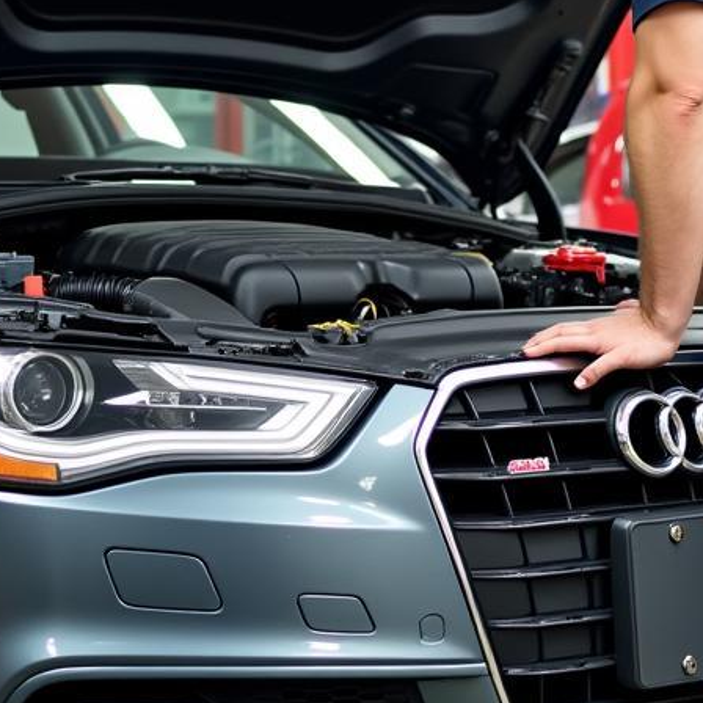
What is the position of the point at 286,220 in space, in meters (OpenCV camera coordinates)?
(-0.11, -0.21, 3.38)

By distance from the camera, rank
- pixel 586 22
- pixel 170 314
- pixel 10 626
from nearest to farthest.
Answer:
pixel 10 626 → pixel 170 314 → pixel 586 22

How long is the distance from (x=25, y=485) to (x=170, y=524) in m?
0.15

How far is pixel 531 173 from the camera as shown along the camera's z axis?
3.77m

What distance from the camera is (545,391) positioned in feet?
7.90

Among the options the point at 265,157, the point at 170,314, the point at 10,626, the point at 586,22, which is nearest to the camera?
the point at 10,626

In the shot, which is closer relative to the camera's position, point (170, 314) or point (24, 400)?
point (24, 400)

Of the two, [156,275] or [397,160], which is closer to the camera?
[156,275]

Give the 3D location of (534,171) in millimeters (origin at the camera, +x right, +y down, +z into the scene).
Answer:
(332, -327, 3765)

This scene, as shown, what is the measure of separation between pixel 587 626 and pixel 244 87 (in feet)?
4.86

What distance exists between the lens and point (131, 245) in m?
2.98

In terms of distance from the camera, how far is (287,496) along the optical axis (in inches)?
86.8

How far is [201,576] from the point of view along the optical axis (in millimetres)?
2167

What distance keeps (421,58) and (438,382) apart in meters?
1.37

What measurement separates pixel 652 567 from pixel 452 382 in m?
0.32

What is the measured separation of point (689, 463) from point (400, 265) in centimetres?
65

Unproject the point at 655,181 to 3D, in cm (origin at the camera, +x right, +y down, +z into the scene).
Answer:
(36, -20, 246)

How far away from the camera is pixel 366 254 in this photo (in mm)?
2965

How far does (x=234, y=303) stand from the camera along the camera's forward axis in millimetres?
2789

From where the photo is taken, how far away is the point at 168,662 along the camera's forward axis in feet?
7.09

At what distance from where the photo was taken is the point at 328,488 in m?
2.22

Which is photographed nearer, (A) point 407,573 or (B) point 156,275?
(A) point 407,573

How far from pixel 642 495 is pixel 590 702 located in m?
0.25
